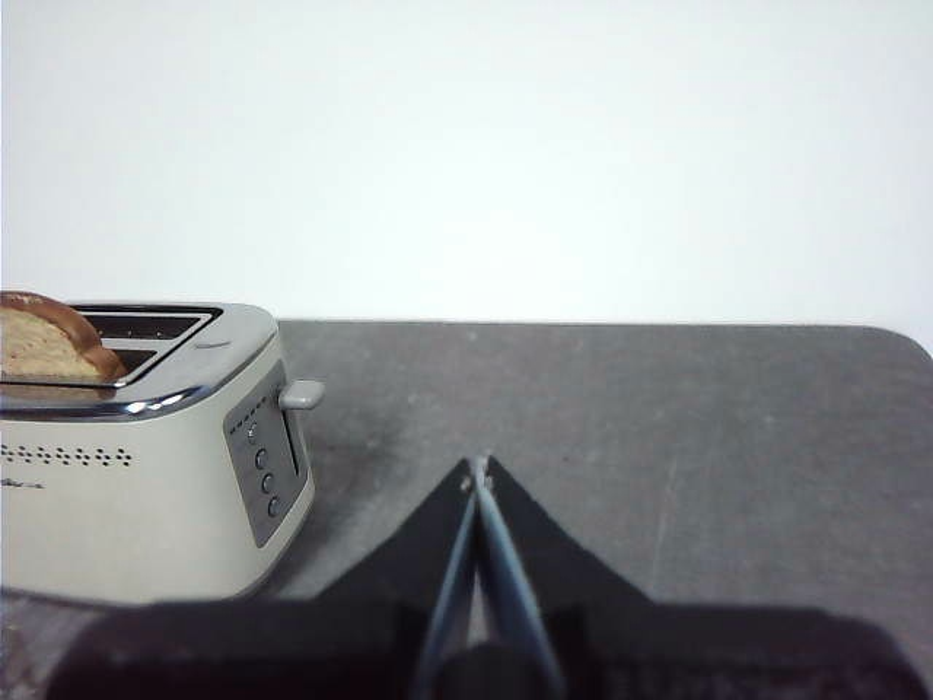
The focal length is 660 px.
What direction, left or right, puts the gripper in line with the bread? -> left
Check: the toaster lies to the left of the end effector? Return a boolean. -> true
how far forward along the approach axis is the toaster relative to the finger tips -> 237 mm
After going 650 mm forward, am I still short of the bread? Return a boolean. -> false
